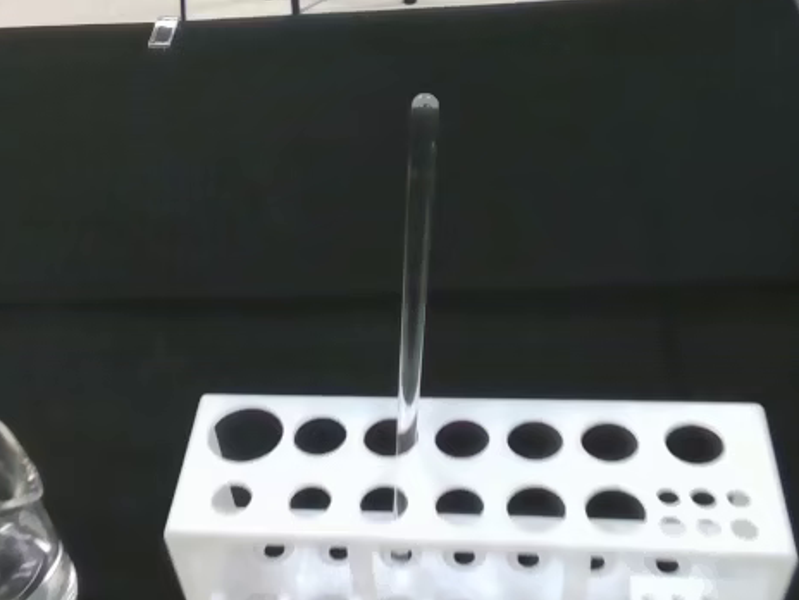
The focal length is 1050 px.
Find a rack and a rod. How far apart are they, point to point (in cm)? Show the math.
Rack: pixel (488, 531), depth ≈ 38.2 cm
Rod: pixel (414, 273), depth ≈ 34.4 cm
Difference in the image plane ≈ 9.5 cm
Depth difference = 38.2 - 34.4 = 3.8 cm
Distance = sqrt(difference in the image plane^2 + depth difference^2) = sqrt(9.5^2 + 3.8^2) = 10.2 cm
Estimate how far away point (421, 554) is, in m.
0.48
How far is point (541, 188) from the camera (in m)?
0.67
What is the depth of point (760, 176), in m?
0.66
